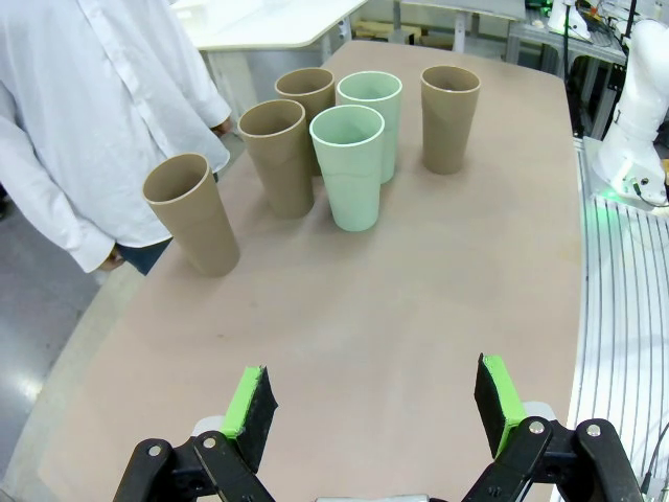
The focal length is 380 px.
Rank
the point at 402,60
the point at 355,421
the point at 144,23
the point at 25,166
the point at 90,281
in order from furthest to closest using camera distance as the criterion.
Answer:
the point at 90,281 → the point at 402,60 → the point at 144,23 → the point at 25,166 → the point at 355,421

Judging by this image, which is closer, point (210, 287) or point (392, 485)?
point (392, 485)

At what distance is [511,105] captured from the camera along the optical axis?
71.0 cm

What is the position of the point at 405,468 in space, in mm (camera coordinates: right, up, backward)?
(72, -217, -345)

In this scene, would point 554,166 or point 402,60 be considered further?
point 402,60

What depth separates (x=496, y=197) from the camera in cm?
55.3

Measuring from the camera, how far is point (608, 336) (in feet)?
1.731

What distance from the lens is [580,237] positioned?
1.610ft

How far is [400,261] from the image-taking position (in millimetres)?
499

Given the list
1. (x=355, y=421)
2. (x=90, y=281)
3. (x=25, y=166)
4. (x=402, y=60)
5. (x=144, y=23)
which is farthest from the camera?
(x=90, y=281)

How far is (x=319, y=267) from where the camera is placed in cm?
50.7

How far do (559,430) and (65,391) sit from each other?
1891 millimetres

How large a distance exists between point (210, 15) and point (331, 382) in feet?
4.484

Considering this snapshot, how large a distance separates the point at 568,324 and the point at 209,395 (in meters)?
0.452

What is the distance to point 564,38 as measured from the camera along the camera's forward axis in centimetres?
132.5

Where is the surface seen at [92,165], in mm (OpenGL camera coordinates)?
(-430, 162, -564)

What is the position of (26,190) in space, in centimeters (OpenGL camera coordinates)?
(-52.6, 11.3, -48.7)

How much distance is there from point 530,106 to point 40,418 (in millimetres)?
2168

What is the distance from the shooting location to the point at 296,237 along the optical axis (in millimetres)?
541

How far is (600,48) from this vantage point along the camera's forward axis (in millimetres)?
1308

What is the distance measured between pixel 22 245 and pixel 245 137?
251.7 centimetres

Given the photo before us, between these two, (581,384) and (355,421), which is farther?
(581,384)

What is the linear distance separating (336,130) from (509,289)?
1.001ft
